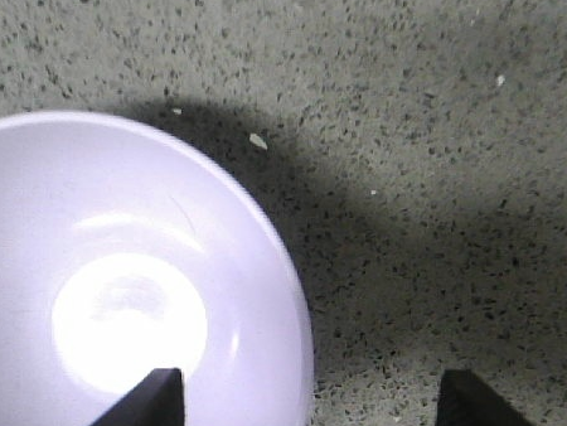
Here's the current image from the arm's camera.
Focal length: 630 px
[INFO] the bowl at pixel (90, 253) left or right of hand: Left.
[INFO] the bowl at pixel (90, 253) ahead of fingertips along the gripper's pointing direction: 10 centimetres.
